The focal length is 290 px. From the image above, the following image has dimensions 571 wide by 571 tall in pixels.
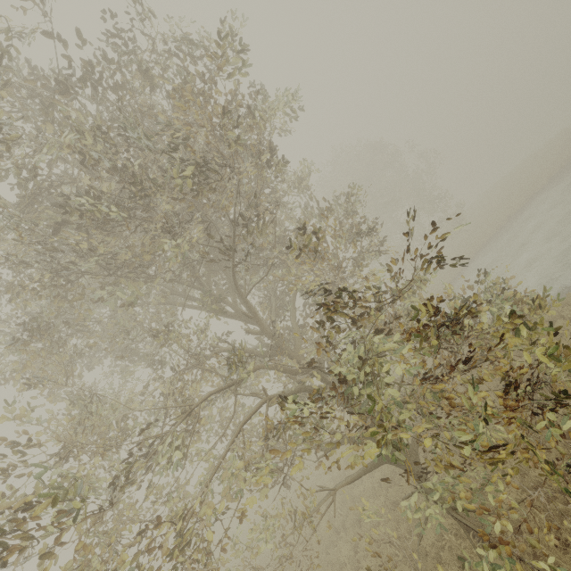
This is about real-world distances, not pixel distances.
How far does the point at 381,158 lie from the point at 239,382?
3078 cm

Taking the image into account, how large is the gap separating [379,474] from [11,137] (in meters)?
14.7

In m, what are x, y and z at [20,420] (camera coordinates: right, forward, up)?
(-4.14, 4.46, -2.11)

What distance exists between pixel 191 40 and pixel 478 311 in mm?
6844

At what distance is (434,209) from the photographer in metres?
26.3

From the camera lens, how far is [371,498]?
11.0 m

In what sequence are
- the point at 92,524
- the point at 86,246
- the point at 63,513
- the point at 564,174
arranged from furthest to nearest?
the point at 564,174
the point at 86,246
the point at 92,524
the point at 63,513

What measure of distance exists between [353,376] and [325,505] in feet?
41.7

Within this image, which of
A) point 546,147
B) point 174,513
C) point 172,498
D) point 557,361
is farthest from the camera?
point 546,147

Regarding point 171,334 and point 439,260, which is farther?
point 171,334

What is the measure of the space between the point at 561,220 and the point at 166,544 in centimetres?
2369

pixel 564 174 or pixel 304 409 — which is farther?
pixel 564 174

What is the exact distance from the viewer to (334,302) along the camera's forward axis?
3.99 m

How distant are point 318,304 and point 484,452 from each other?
2273mm

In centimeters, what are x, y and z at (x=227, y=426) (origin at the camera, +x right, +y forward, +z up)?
(-127, 618, -306)

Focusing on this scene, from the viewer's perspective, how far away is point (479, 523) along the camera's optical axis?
6887 millimetres

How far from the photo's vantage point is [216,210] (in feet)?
26.6

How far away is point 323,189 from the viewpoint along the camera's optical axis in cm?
3447

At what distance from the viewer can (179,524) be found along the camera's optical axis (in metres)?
4.30

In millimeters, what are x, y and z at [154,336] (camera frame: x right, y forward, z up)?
(-2818, 6156, -1106)

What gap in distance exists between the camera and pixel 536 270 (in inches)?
596

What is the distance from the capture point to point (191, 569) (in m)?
4.31

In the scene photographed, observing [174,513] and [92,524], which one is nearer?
[92,524]
